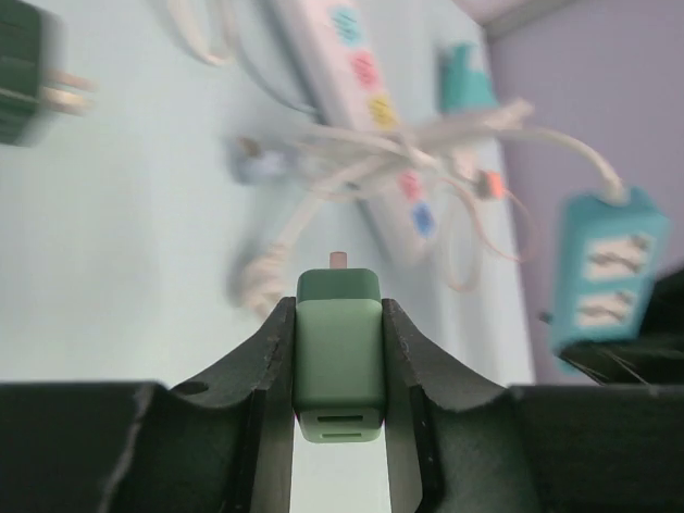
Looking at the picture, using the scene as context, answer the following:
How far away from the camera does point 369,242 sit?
17.56 inches

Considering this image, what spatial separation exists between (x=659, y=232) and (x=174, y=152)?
1.036 feet

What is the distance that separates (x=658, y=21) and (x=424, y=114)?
40.5 centimetres

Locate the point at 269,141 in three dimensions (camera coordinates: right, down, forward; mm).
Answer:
(-62, -98, 364)

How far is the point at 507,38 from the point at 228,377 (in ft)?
2.91

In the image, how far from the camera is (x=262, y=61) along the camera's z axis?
371mm

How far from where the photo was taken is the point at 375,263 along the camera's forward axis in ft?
1.47

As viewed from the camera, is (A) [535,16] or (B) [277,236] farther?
(A) [535,16]

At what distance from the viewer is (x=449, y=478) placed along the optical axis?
0.06 meters

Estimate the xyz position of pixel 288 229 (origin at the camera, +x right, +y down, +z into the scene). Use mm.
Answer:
(-45, -22, 360)

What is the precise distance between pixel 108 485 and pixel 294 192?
352mm

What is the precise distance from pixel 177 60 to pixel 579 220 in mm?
296

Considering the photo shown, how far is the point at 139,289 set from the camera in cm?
26.9

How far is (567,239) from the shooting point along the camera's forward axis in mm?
267

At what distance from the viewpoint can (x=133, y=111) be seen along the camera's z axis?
0.28 meters

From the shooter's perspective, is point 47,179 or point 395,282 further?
point 395,282

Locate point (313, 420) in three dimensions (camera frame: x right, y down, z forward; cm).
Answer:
(-0.8, 4.6, 11.9)

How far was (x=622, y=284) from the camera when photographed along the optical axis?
0.893ft

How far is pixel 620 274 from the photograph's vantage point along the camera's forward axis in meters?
0.27

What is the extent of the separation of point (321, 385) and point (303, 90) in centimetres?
34.8

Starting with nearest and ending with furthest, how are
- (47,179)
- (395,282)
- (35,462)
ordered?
(35,462) < (47,179) < (395,282)

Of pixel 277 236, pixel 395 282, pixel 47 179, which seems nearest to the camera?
pixel 47 179

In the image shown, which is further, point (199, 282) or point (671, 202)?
point (671, 202)
